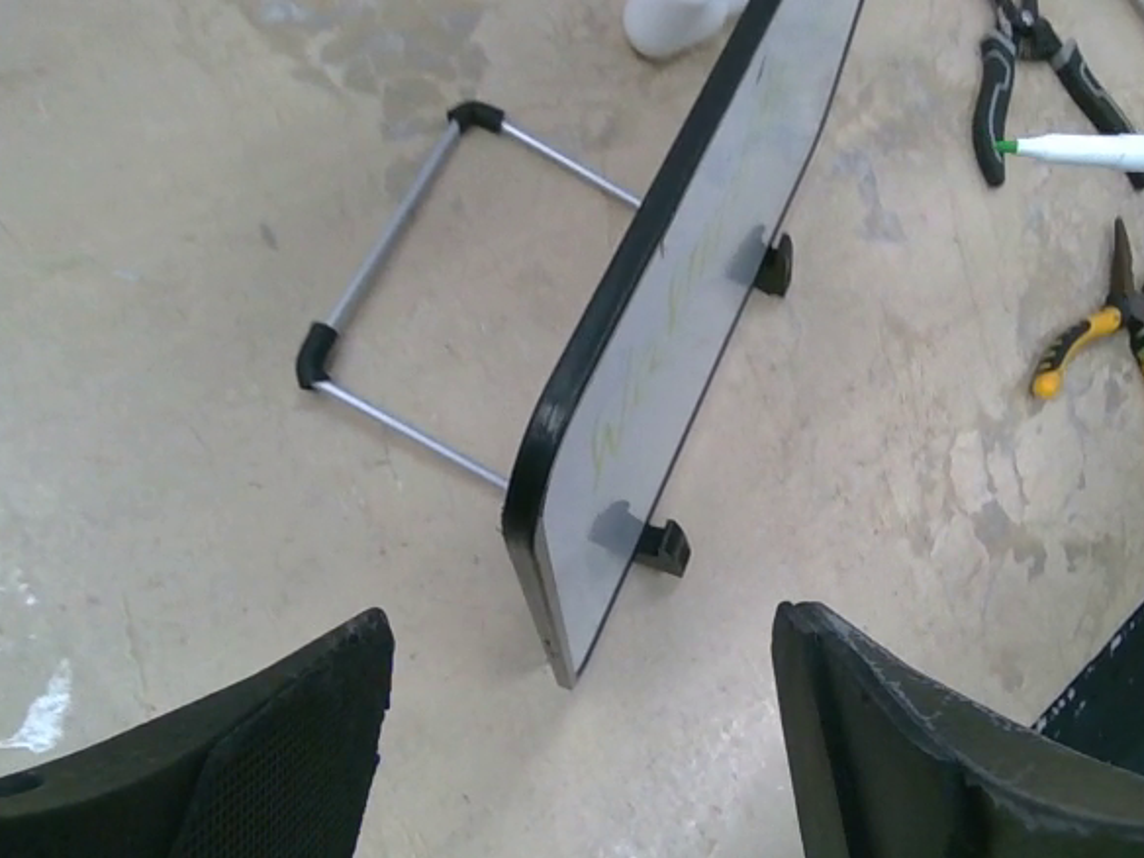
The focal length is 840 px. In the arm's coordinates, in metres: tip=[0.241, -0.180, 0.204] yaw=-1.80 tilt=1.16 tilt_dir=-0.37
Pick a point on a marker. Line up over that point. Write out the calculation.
Marker: at (1121, 151)
Going straight down, the gripper lands at: (462, 679)
Gap right in the picture ≈ 0.151 m
Gap up in the picture ≈ 0.137 m
Picture right, in the arm's axes = (cos(yaw), sin(yaw)) = (cos(-1.80), sin(-1.80)) = (-0.227, -0.974)
Picture up, in the arm's axes = (-sin(yaw), cos(yaw)) = (0.974, -0.227)
Move = gap right × picture right + gap up × picture up = 0.151 × (-0.227, -0.974) + 0.137 × (0.974, -0.227) = (0.099, -0.178) m
Target = tip + move = (0.241, -0.180) + (0.099, -0.178) = (0.340, -0.358) m
Distance to move = √(0.099² + (-0.178)²) = 0.204 m
Lined up before the move (within 0.02 m)? 0.204 ≥ 0.02, so no
